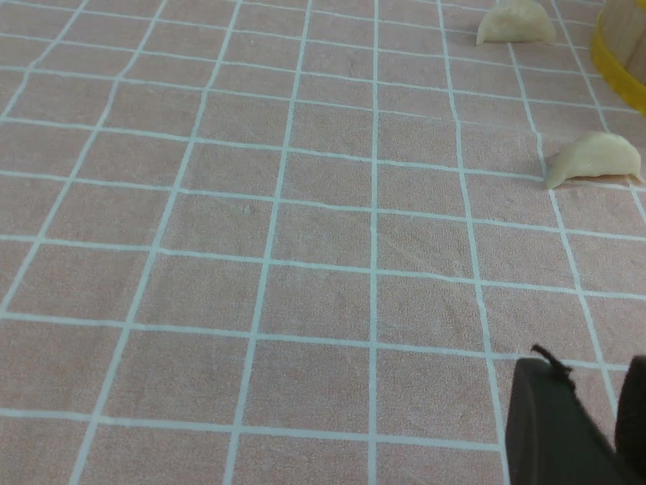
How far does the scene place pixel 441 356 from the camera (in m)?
0.240

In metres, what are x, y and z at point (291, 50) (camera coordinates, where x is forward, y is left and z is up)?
(0.387, 0.020, 0.121)

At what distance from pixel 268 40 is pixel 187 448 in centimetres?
27.2

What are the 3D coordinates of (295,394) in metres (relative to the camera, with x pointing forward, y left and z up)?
(0.221, 0.010, -0.055)

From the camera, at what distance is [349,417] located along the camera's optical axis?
0.217 meters

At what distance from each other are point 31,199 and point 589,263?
0.257 m

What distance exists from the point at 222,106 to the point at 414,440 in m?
0.209

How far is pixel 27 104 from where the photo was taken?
0.320m

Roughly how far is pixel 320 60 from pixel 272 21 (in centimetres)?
5.3

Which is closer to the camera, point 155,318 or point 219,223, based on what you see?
point 155,318

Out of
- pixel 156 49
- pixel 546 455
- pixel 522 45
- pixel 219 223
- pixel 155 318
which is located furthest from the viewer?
pixel 522 45

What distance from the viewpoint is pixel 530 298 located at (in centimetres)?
26.6

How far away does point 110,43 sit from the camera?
14.50 inches

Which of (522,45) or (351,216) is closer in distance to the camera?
(351,216)

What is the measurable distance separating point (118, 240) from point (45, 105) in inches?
4.16

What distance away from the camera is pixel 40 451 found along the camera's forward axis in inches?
7.83

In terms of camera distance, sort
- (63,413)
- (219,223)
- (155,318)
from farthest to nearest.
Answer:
1. (219,223)
2. (155,318)
3. (63,413)

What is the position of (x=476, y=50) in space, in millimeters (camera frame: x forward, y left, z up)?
(413, -105, 131)

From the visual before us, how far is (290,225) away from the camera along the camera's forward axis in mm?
281

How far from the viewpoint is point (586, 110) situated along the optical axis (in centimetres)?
37.8

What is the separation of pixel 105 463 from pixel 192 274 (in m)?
0.082

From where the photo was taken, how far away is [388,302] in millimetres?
256

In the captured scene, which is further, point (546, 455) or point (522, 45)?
point (522, 45)
